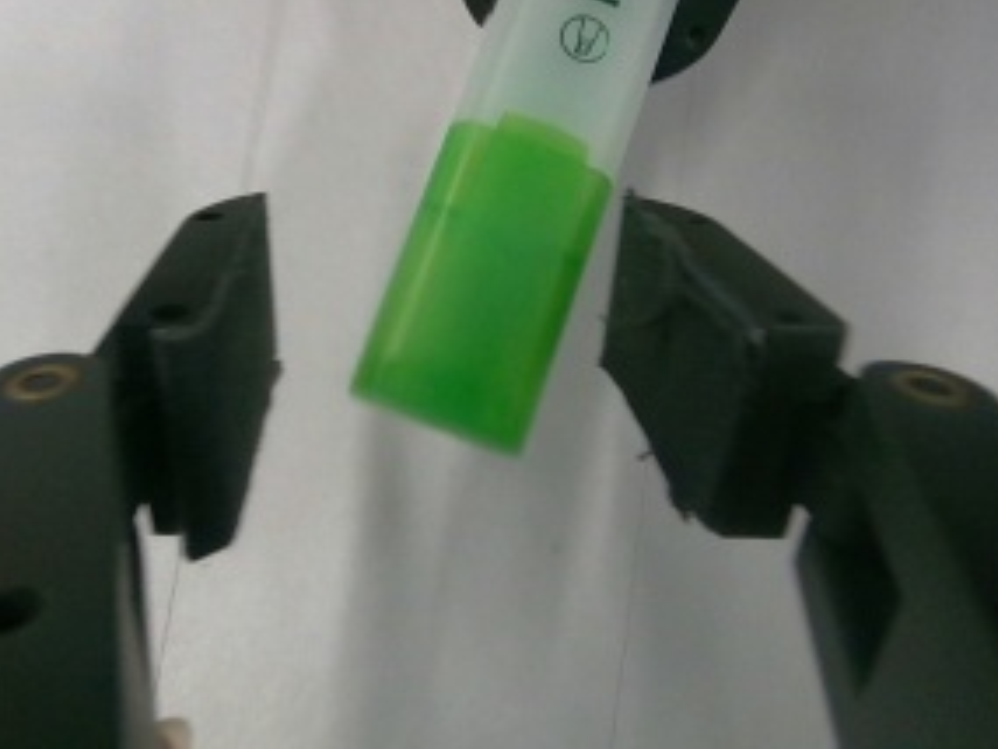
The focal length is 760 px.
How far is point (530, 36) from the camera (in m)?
0.104
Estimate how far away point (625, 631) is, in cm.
15.0
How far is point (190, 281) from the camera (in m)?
0.086
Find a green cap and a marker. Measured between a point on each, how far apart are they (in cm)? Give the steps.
Green cap: pixel (460, 344), depth ≈ 9.9 cm
Marker: pixel (477, 302), depth ≈ 9.9 cm
Difference in the image plane ≈ 0.6 cm
Depth difference = 9.9 − 9.9 = 0.0 cm
Total distance = √(difference in the image plane² + depth difference²) = √(0.6² + 0.0²) = 0.6 cm
